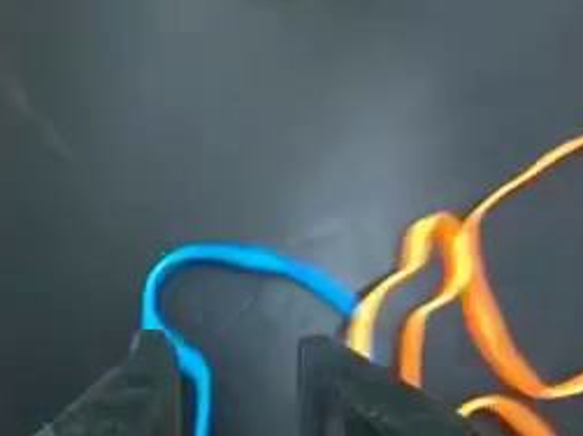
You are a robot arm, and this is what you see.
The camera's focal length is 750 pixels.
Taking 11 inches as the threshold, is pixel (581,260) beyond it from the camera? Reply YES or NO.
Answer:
NO
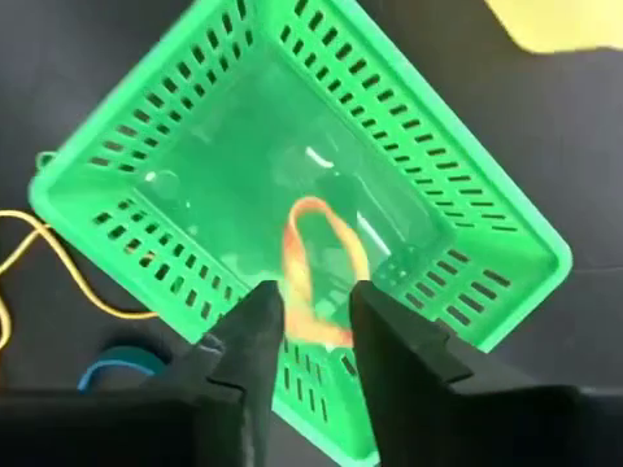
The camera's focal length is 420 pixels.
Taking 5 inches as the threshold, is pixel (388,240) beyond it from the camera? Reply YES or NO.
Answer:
YES
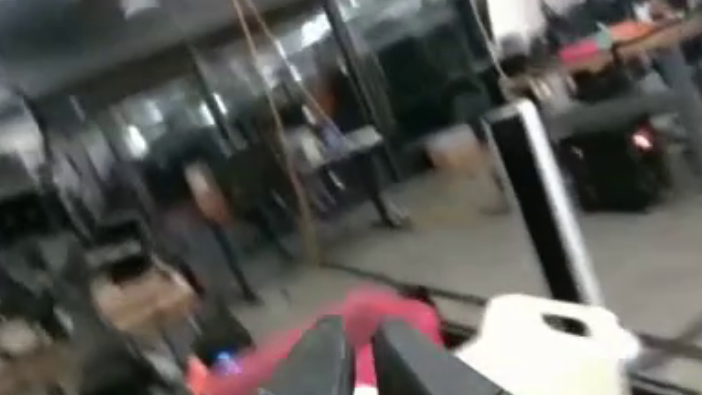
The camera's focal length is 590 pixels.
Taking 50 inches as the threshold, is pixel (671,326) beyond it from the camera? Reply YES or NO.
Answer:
YES
